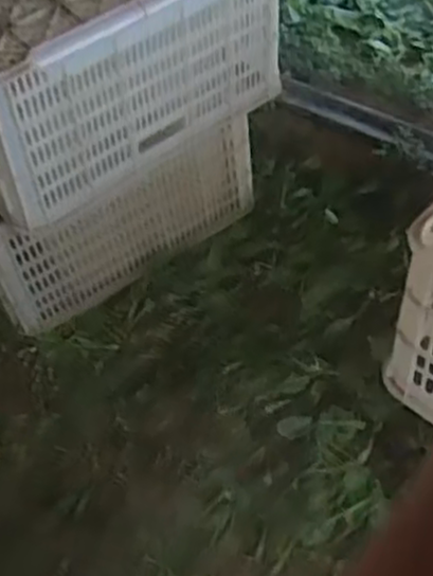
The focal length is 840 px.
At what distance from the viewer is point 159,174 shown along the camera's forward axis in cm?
159.9

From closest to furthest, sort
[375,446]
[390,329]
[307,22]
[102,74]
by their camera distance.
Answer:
[102,74] → [375,446] → [390,329] → [307,22]

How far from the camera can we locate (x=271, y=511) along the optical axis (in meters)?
1.399

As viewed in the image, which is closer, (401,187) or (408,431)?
(408,431)

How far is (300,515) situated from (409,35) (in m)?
1.404

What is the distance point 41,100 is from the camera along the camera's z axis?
1.242 metres

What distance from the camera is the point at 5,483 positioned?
1.298 meters

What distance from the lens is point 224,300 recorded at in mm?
1680

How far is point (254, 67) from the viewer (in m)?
1.578

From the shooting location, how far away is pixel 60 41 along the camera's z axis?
3.948 ft

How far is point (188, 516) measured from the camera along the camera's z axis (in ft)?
4.508

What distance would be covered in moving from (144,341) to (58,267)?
24.3 centimetres

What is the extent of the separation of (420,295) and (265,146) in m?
0.939

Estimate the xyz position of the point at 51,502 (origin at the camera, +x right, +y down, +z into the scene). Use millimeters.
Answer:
(-255, 331, 1315)

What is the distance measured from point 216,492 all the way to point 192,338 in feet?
1.038

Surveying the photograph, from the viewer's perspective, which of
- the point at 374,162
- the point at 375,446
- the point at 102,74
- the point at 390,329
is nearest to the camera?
the point at 102,74

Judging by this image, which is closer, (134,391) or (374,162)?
(134,391)

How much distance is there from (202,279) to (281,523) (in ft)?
1.739

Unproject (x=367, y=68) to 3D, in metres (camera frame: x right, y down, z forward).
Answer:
(0.377, -0.548, 2.078)

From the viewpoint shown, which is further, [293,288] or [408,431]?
[293,288]

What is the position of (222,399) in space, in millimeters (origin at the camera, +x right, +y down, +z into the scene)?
(11, 198, 1495)

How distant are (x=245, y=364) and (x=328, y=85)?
0.781 metres

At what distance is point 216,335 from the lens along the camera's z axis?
161.3cm
